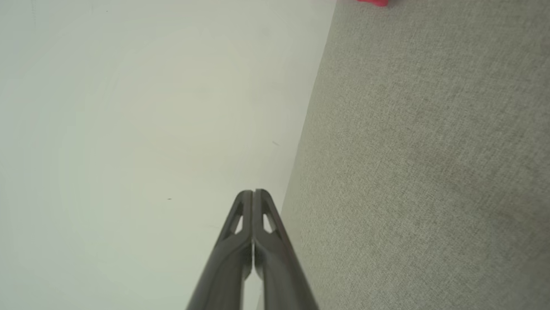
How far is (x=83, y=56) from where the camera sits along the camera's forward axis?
360mm

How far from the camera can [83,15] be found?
0.360 metres

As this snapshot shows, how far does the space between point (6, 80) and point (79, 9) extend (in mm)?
151

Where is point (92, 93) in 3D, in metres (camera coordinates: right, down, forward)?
(-0.253, -0.086, 0.370)

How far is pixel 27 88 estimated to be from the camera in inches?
14.48

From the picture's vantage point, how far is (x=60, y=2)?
35.7cm

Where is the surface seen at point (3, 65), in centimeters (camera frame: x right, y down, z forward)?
(-38.7, -12.9, 36.4)

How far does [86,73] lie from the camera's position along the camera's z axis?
0.364 meters

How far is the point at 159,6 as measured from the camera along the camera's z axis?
383mm

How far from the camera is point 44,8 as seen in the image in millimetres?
355

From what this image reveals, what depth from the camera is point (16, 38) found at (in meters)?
0.357

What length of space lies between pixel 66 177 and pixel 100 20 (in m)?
0.236

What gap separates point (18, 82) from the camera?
1.204 feet

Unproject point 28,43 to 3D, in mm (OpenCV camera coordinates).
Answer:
(-340, -155, 358)
